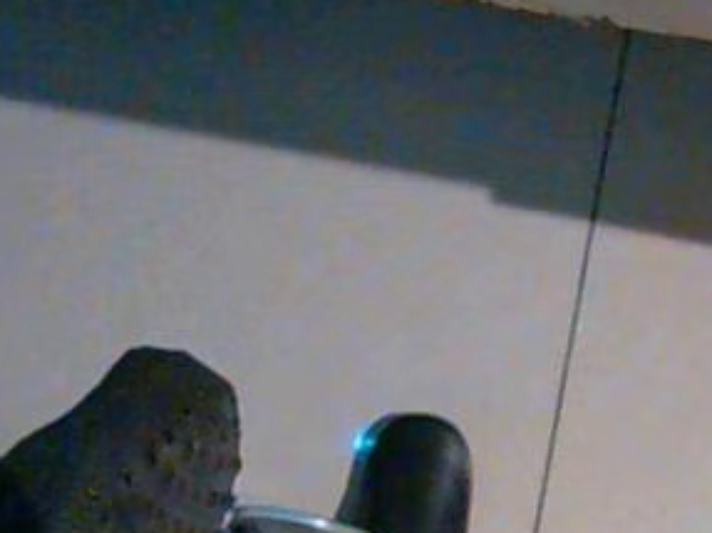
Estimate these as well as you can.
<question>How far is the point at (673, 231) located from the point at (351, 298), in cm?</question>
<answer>20.9 cm</answer>
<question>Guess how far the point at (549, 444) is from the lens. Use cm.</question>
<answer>60.6 cm</answer>
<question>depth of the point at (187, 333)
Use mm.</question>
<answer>660 mm</answer>
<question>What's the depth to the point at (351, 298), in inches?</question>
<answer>25.4 in</answer>
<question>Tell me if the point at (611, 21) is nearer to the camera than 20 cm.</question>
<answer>no</answer>
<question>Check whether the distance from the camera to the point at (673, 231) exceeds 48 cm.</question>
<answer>yes</answer>
